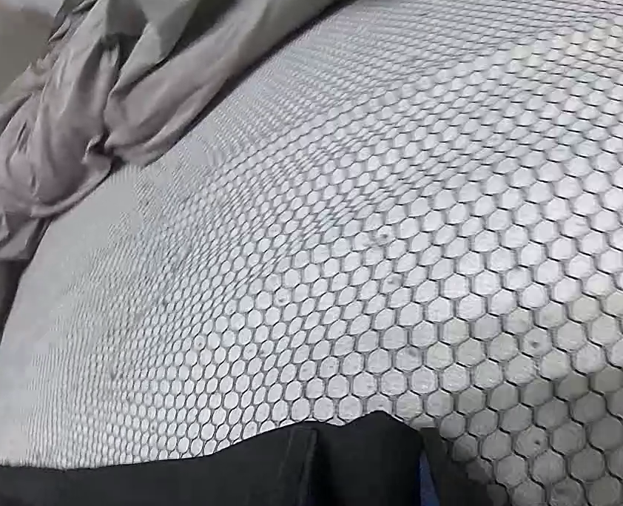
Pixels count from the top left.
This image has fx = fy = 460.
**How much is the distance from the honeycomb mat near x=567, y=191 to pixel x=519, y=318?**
5.7 cm

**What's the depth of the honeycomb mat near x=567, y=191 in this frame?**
15.1 cm

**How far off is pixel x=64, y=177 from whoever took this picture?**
68.3 cm

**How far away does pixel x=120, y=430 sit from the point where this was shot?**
23.5 cm

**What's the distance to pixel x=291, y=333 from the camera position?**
18.9 cm

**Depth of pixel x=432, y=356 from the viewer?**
14.5 cm

